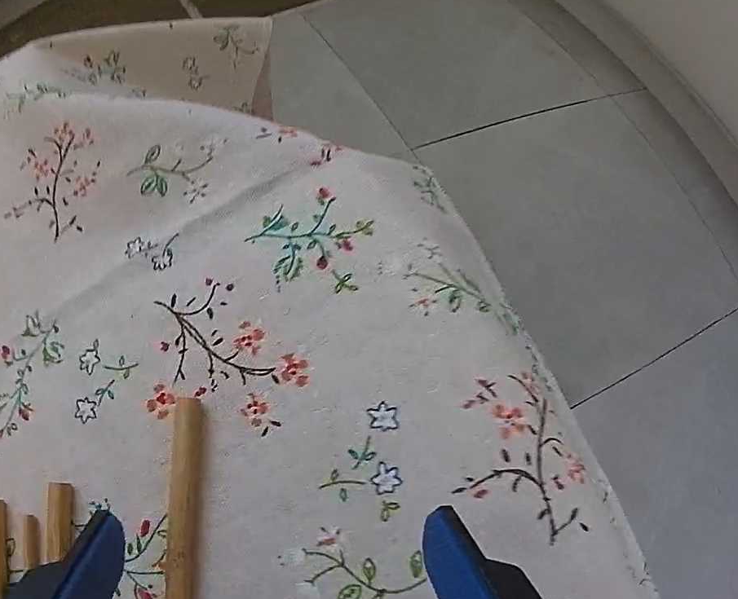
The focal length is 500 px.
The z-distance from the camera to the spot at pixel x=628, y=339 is 0.434 metres.
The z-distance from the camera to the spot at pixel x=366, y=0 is 0.621 metres.
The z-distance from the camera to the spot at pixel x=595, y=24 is 0.580 metres.
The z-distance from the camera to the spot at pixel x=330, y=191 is 0.179 metres.
